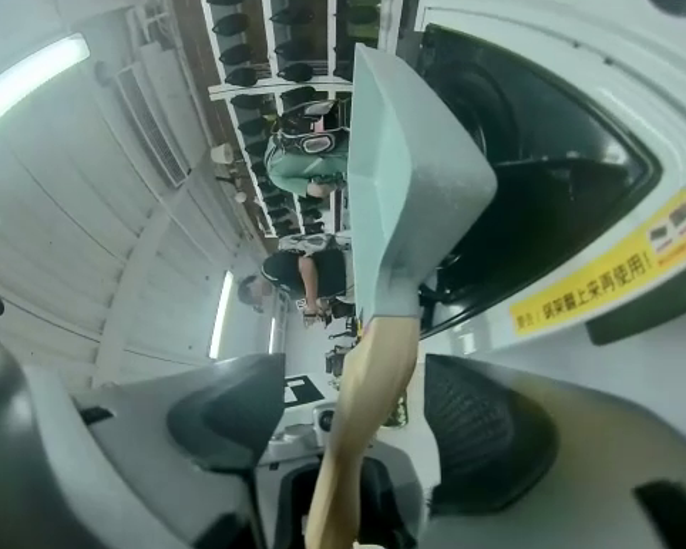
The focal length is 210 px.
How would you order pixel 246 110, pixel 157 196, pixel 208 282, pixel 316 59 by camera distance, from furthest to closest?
pixel 208 282
pixel 157 196
pixel 246 110
pixel 316 59

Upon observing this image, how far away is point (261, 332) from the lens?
453.7 centimetres

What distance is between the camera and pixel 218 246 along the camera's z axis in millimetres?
3099

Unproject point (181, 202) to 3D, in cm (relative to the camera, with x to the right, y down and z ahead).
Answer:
(-193.6, -81.5, 212.6)

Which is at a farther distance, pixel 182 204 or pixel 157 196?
pixel 182 204

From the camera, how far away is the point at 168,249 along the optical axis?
200.7 cm

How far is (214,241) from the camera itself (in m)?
2.970

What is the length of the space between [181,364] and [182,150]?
2.423 m

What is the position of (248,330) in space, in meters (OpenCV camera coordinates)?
(-1.989, 1.204, 4.298)

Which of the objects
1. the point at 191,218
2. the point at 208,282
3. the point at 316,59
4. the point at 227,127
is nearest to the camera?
the point at 316,59

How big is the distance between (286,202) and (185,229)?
1212 millimetres

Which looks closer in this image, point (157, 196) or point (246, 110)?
point (246, 110)

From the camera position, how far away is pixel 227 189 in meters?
2.845

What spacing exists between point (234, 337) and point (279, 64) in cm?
397.3

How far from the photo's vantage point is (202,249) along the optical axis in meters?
2.535

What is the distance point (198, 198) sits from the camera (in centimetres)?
244.9

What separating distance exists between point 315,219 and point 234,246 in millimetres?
2001

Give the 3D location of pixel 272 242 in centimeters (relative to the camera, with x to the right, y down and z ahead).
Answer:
(-138.6, -61.4, 405.9)

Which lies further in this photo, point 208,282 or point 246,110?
point 208,282

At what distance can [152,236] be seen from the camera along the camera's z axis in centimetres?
162.7

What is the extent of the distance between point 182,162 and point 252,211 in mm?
1584

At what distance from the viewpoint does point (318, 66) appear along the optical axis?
3.542 ft

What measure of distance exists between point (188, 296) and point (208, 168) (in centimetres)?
170.3
